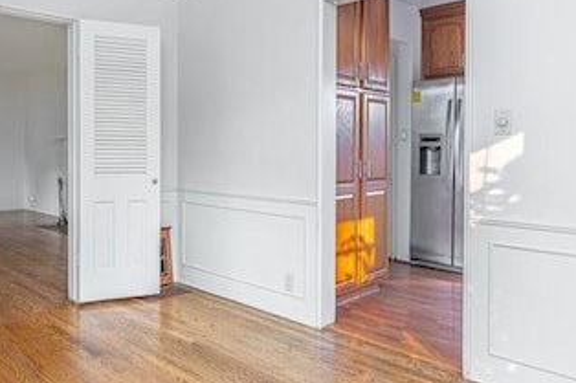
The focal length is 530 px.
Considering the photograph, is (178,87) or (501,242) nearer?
(501,242)

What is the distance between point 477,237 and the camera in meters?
3.00

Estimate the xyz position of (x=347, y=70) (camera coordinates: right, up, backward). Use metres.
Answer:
(0.44, 0.96, -4.26)

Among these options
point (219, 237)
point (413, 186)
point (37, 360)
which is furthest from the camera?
point (413, 186)

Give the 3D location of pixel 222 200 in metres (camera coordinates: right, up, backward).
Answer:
(-0.55, -0.07, -4.24)

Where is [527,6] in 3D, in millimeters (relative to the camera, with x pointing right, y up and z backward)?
(1142, 922, -2809)

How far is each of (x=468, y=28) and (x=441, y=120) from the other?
265 cm

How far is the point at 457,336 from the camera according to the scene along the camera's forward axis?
370cm

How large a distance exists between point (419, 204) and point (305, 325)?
8.30 feet

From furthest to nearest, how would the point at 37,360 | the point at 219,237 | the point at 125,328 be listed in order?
1. the point at 219,237
2. the point at 125,328
3. the point at 37,360

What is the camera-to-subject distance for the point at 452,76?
18.2ft

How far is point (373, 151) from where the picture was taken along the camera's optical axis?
4.69 m

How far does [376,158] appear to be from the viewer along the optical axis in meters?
4.75

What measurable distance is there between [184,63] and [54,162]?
17.7ft

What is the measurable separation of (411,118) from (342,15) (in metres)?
1.96

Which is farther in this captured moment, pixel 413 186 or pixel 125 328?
pixel 413 186

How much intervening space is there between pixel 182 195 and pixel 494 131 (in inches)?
102

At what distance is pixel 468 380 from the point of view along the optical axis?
3.04 metres

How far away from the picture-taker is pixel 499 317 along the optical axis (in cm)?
296

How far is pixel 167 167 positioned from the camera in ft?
14.9

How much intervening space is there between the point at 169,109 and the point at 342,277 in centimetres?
202

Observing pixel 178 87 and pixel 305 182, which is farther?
pixel 178 87

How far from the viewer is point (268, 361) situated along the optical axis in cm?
309
